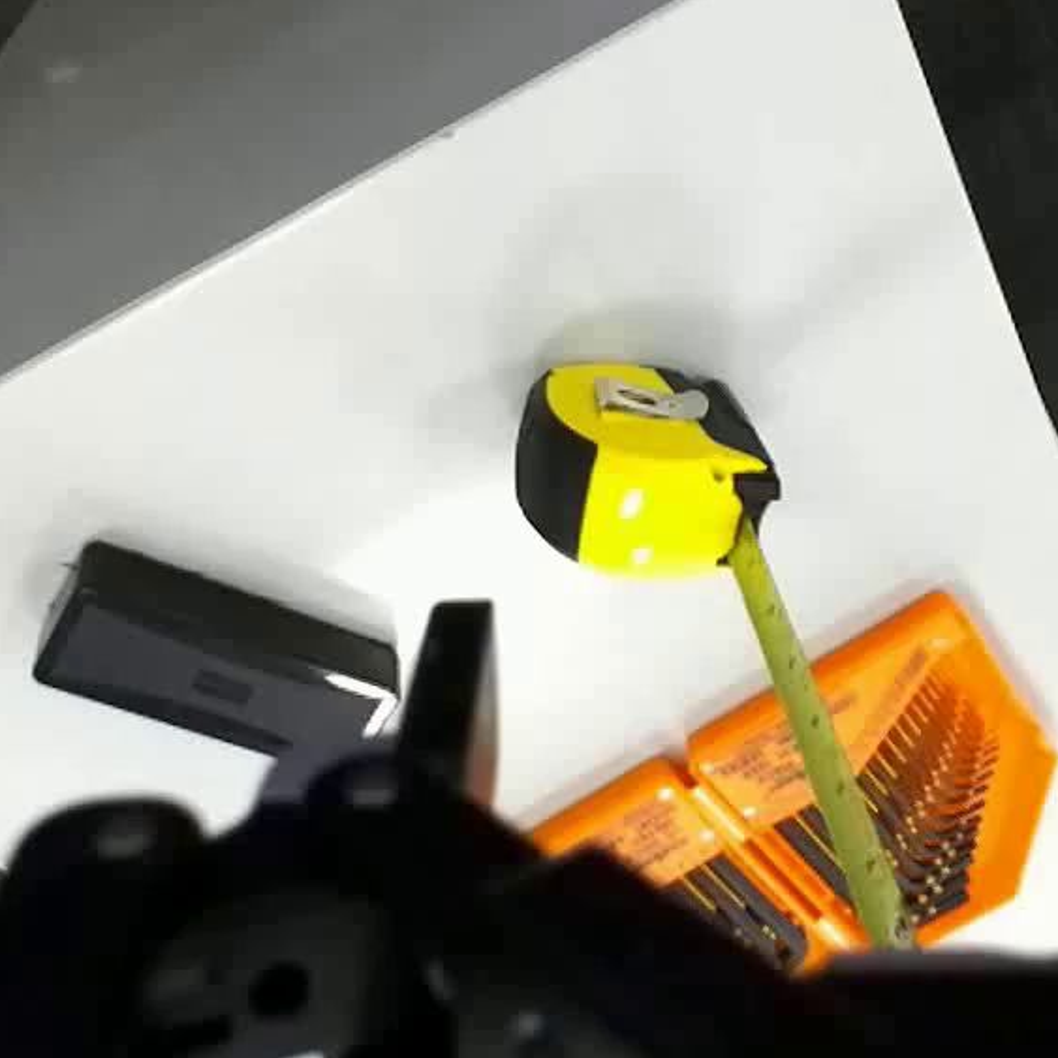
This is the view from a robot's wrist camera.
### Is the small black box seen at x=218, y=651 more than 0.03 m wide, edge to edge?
yes

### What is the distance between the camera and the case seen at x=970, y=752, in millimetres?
Close to 598 mm.

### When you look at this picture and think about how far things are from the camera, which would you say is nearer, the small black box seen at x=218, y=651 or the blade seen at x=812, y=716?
The blade, by the look of it.

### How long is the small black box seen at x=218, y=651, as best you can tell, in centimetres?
I'd guess 11.9 cm.

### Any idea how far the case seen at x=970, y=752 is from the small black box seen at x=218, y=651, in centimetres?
That's roughly 32.0 cm.

